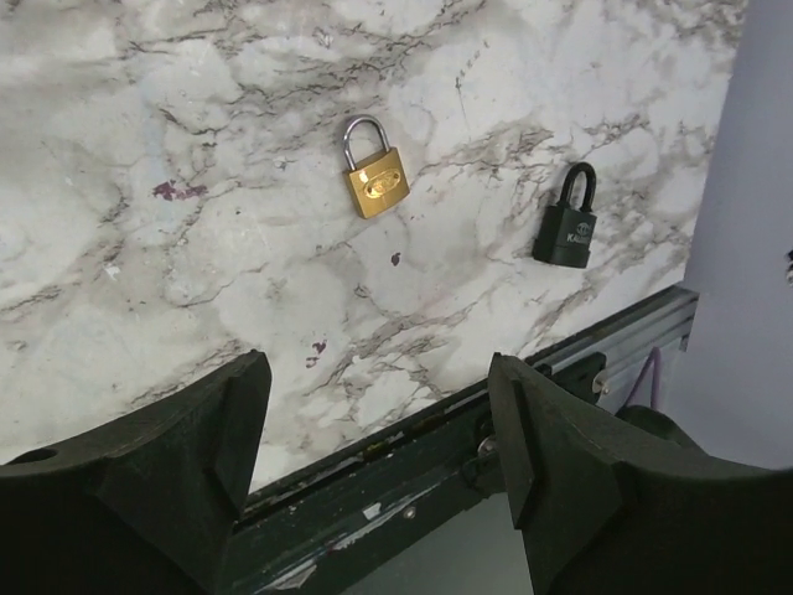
(1) Which side edge, left or right, would the black padlock at (566, 231) leave the frame through if it took the longest horizontal path out?
Solution: left
(2) The black padlock at (566, 231) would end up on which side, left or right, if the picture were turned through 180°?
Solution: left
